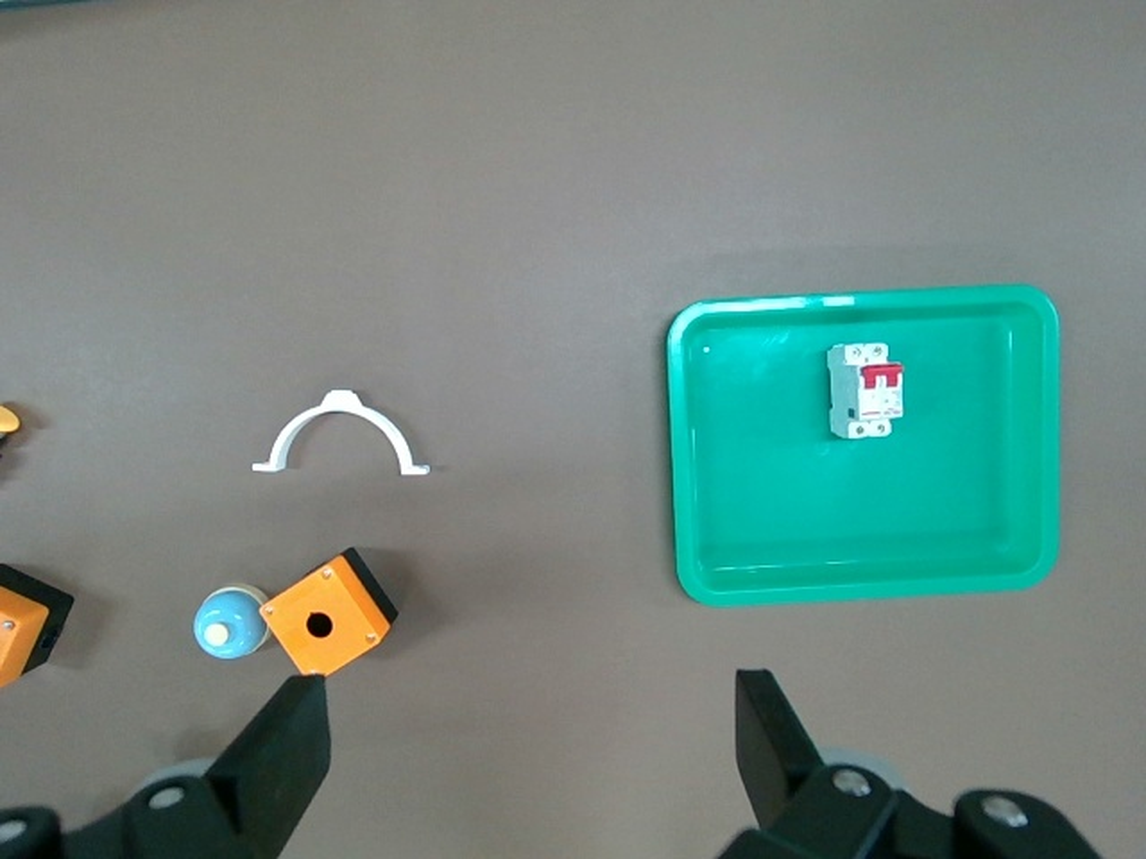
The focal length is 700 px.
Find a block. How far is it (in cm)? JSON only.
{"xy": [335, 616], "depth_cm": 56.4}
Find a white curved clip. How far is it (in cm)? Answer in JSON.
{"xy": [341, 401], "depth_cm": 59.8}
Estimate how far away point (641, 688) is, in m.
0.635
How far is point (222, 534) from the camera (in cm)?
62.2
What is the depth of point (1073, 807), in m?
0.641
